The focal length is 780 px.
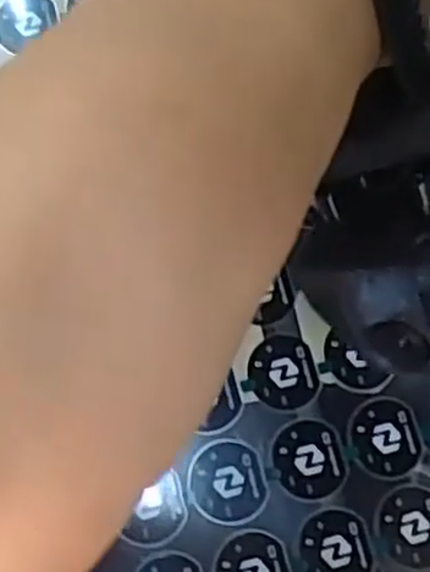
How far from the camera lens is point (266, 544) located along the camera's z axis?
257mm

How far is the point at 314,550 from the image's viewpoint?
0.258 m

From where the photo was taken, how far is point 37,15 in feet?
0.920

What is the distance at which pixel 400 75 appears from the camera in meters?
0.135

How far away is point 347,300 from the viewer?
0.144 m

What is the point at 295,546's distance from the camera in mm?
257

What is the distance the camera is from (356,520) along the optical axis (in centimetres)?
26.1

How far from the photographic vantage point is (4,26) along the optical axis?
0.277m
